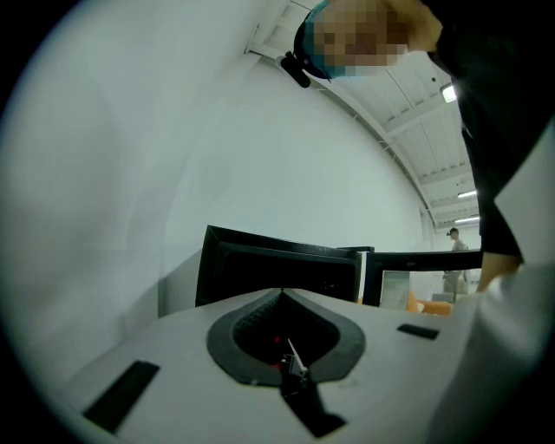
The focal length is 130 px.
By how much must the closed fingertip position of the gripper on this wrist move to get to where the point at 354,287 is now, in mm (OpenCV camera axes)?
(169, 101, 153)

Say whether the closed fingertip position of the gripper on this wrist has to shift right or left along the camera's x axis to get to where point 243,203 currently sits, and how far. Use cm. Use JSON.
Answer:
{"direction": "left", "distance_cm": 16.0}

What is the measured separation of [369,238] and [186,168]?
130.6 cm

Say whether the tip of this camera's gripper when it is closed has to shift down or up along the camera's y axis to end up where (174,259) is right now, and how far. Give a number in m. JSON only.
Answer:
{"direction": "down", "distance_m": 0.081}

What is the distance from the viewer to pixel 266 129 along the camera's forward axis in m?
0.65

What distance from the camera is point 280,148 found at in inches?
26.75

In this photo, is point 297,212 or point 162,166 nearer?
point 162,166

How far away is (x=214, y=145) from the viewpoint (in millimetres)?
508

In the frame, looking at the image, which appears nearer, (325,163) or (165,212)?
(165,212)

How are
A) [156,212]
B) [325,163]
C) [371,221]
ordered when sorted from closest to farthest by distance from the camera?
[156,212] < [325,163] < [371,221]

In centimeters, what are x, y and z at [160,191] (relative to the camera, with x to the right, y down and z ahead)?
(-42.5, -11.1, 37.2)

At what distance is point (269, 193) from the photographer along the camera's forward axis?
61.6 centimetres

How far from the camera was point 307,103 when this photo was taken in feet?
2.83

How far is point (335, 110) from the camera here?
3.451 ft

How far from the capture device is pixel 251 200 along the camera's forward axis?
57.0 centimetres

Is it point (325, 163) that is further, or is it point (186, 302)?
point (325, 163)

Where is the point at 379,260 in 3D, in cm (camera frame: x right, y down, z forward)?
(24.1, 9.3, 26.1)

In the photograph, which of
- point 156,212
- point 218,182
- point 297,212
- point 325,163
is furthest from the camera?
point 325,163

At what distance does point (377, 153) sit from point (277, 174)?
5.311 feet

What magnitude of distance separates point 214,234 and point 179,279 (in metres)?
0.37

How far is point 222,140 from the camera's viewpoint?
1.728 ft

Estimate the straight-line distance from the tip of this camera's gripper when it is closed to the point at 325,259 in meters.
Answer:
0.13

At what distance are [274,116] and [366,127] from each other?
1.54 meters

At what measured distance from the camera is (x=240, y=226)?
53.2cm

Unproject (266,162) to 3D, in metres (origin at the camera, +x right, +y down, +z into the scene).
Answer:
(-0.060, -0.301, 0.628)

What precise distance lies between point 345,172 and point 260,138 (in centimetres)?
69.8

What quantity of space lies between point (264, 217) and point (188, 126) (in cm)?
54.3
